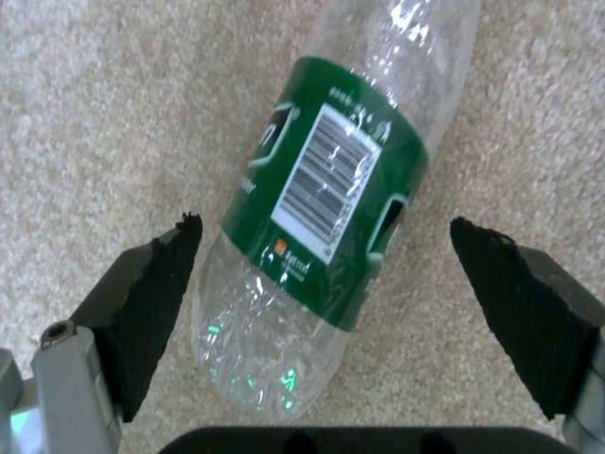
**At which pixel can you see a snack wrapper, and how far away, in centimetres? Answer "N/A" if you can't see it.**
N/A

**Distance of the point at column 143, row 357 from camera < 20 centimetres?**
Yep

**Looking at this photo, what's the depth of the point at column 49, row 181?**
Approx. 16.6 centimetres

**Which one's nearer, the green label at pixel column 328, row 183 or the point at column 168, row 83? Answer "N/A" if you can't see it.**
The green label at pixel column 328, row 183

